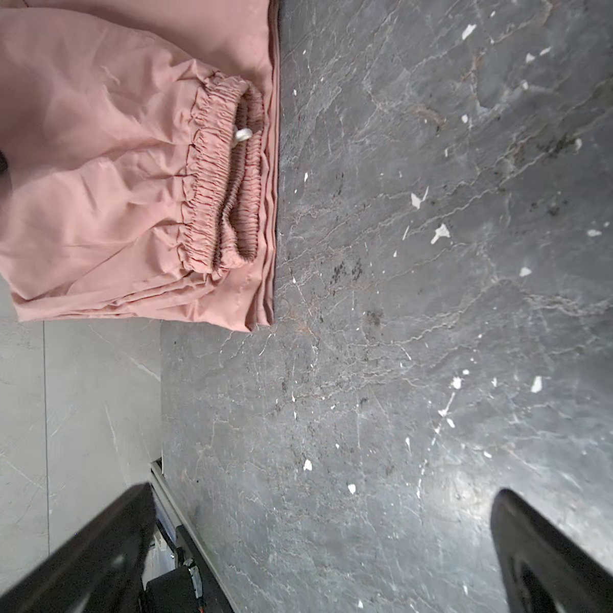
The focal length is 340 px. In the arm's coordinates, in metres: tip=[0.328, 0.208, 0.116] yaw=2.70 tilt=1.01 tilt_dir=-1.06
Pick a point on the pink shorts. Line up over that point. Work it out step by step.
Pink shorts: at (107, 185)
Spot straight below the gripper: (498, 428)
Gap right in the image ≈ -0.267 m
Gap up in the image ≈ 0.158 m
Image right, in the arm's axes = (cos(yaw), sin(yaw)) = (cos(2.70), sin(2.70)) = (-0.904, 0.427)
Image up, in the arm's axes = (-sin(yaw), cos(yaw)) = (-0.427, -0.904)
Move = gap right × image right + gap up × image up = -0.267 × (-0.904, 0.427) + 0.158 × (-0.427, -0.904) = (0.174, -0.257) m
Target = tip + move = (0.328, 0.208) + (0.174, -0.257) = (0.502, -0.049) m
Length of the move = √(0.174² + (-0.257)²) = 0.310 m
Lined up before moving (within 0.02 m)? 0.310 ≥ 0.02, so no
